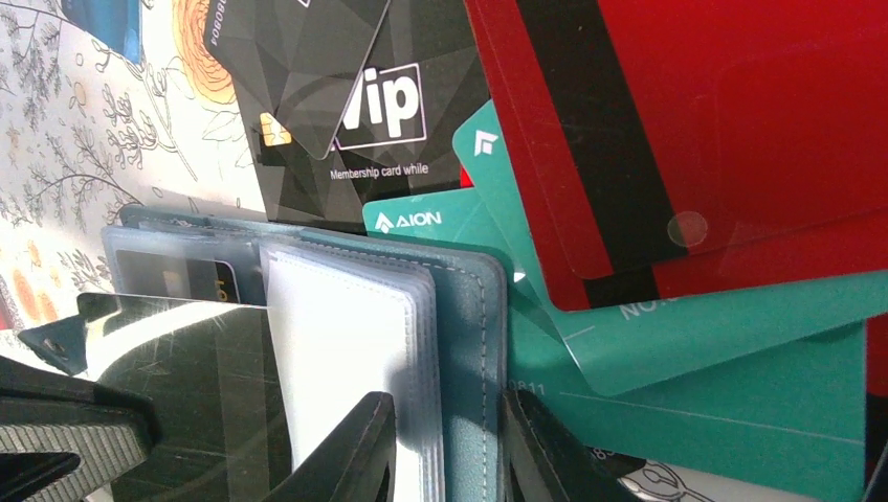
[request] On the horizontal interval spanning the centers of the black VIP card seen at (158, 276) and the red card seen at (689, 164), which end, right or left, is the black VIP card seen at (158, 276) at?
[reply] Left
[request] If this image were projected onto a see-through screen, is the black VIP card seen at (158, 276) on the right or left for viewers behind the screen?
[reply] Right
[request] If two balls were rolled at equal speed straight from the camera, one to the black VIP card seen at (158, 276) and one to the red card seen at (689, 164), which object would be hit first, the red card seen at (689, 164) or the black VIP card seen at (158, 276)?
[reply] The red card
